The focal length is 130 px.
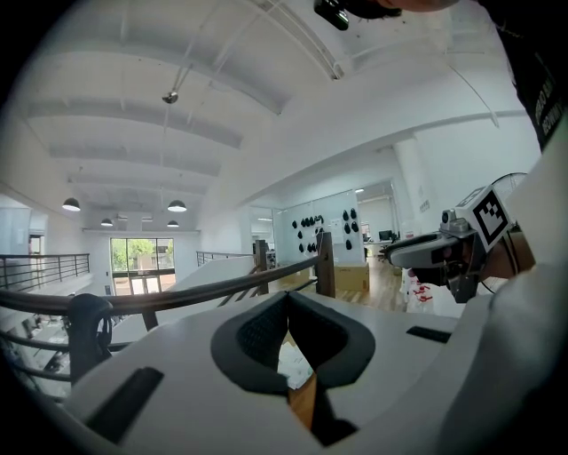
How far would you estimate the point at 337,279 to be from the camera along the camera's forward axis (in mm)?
2821

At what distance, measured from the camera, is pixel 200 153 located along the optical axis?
2.93m

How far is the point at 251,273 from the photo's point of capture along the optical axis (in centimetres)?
236.5

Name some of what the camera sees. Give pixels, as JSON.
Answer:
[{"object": "pack", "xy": [294, 364]}]

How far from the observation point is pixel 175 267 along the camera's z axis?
4856 mm

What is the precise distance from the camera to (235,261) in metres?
2.23

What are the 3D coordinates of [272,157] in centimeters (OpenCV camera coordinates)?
(-21.5, -117.2, 212.9)

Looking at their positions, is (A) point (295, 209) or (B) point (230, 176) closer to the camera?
(B) point (230, 176)

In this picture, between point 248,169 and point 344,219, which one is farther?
point 344,219

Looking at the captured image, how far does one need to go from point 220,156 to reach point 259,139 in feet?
5.12

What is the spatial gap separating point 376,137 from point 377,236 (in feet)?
18.27

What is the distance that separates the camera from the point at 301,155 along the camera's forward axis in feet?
5.68

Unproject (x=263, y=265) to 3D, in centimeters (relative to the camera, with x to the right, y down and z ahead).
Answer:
(-42.6, 73.8, 246.9)

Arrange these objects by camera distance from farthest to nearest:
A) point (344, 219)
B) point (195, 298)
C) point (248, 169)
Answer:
point (344, 219), point (248, 169), point (195, 298)

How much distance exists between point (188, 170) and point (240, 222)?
224.1cm

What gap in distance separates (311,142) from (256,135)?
1.58 metres

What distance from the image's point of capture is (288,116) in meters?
1.91

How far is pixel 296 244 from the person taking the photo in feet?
13.61
